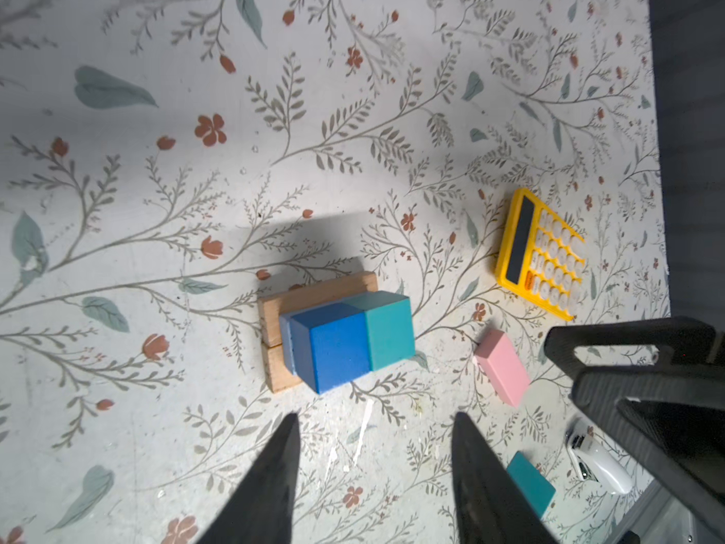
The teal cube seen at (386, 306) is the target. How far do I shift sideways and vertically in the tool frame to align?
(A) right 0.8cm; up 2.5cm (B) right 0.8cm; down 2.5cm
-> (B) right 0.8cm; down 2.5cm
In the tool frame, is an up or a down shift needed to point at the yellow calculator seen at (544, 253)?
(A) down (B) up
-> (A) down
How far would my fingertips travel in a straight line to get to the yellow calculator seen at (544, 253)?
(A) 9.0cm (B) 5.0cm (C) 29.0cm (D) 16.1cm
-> (C) 29.0cm
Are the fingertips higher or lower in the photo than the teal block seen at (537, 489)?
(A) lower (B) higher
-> (B) higher
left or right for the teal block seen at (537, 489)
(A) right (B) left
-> (A) right
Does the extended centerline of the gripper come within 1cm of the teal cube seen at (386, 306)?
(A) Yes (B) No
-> (B) No
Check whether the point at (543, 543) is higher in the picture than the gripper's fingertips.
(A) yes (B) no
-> (B) no
